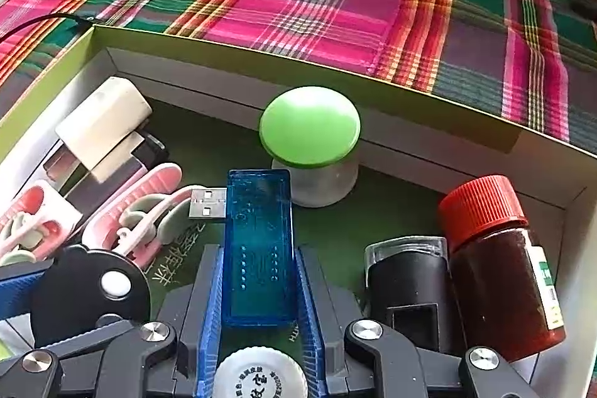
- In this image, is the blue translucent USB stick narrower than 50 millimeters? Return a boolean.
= true
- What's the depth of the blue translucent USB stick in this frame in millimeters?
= 119
